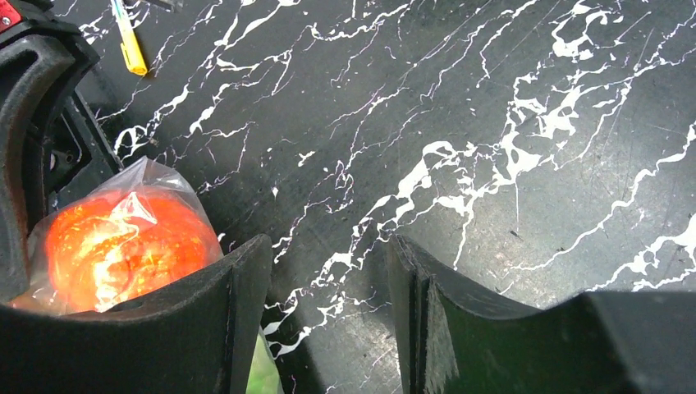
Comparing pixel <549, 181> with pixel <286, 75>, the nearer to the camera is pixel <549, 181>.
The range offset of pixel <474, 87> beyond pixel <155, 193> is 5 cm.
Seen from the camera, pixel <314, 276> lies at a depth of 25 cm.
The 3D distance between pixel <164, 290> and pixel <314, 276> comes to 17 cm.
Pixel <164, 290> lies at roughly 9 cm from the camera.
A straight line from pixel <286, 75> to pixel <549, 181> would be 21 cm long.
